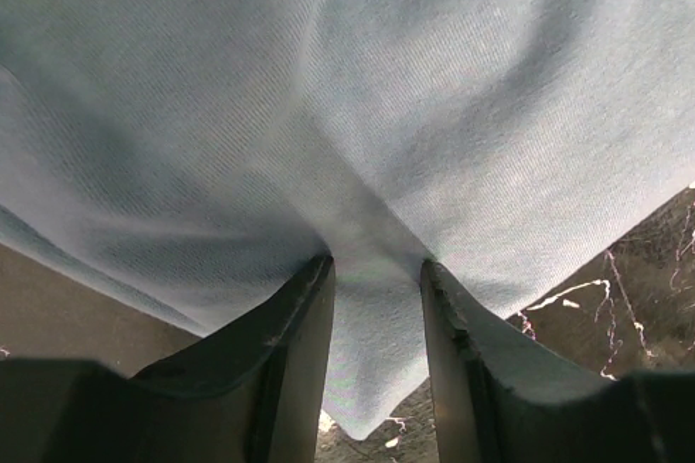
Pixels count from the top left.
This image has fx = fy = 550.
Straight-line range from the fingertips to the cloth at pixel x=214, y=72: 7.2 cm.
